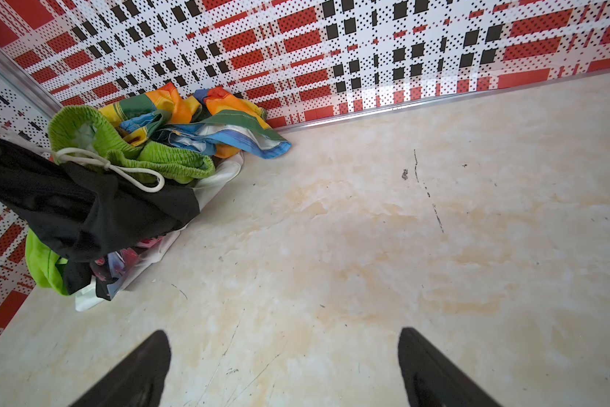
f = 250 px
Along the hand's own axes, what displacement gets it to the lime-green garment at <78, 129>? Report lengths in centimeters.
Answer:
27.5 centimeters to the left, 2.5 centimeters up, 27.9 centimeters forward
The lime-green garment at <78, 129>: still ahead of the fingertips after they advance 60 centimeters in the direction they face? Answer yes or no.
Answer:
no
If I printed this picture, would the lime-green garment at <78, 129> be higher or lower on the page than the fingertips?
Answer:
higher
